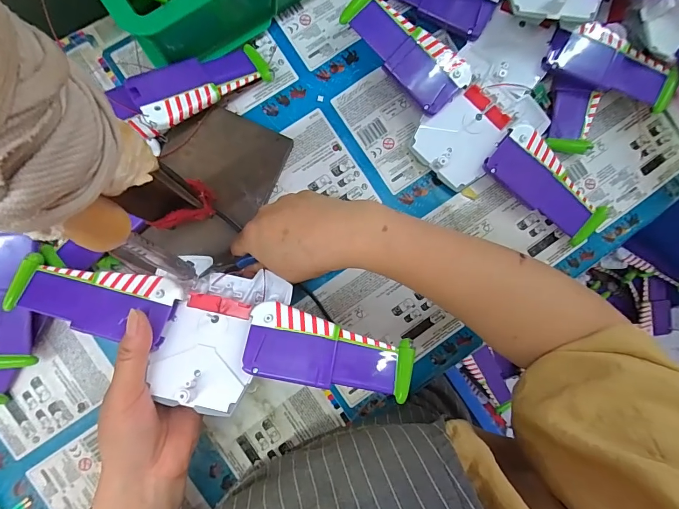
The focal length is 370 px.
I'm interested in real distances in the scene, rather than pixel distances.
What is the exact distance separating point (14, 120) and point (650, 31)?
0.448 m

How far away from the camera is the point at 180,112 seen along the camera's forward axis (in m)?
0.304

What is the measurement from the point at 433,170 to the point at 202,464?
1.117 ft

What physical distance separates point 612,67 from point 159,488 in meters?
0.502

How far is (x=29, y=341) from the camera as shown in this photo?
0.985ft

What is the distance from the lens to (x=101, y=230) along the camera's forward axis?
0.487 feet

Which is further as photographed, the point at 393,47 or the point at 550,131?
the point at 550,131

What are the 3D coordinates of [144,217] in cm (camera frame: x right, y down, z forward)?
(-14.6, -2.8, 27.7)

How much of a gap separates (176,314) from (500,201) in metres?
0.305

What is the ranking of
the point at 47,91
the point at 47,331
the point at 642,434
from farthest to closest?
the point at 47,331 → the point at 642,434 → the point at 47,91

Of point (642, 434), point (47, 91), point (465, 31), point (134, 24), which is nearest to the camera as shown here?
point (47, 91)

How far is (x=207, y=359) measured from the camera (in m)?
0.271

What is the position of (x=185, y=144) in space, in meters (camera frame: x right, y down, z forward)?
(-0.136, -0.097, 0.328)

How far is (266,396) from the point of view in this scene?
13.36 inches

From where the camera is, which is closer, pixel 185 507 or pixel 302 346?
pixel 302 346

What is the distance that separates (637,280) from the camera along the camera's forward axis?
0.666 m

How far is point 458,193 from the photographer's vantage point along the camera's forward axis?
14.18 inches

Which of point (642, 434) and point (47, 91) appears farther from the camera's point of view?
point (642, 434)

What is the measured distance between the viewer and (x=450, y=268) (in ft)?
0.815

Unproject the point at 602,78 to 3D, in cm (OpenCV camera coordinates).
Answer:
(23.7, -15.9, 34.7)

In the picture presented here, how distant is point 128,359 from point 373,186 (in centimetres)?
24.8

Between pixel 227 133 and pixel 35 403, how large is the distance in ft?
0.952

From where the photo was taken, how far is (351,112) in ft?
1.181
